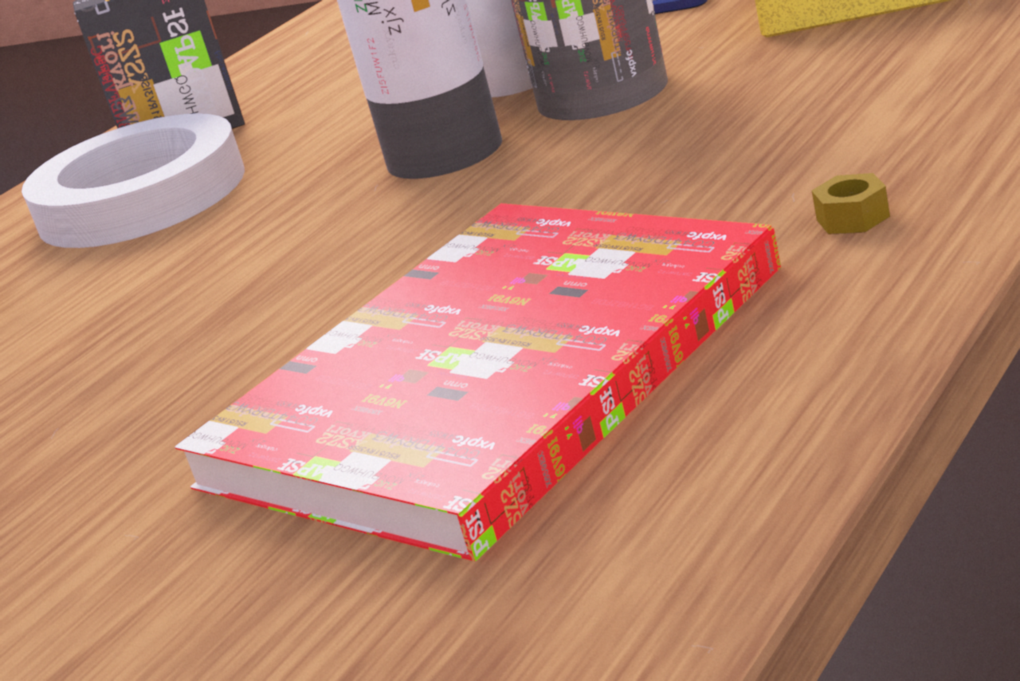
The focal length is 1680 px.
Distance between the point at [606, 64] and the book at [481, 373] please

Around 284 millimetres, point to point.

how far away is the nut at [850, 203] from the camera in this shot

649 millimetres, roughly.

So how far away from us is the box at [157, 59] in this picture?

Somewhere near 934 millimetres.

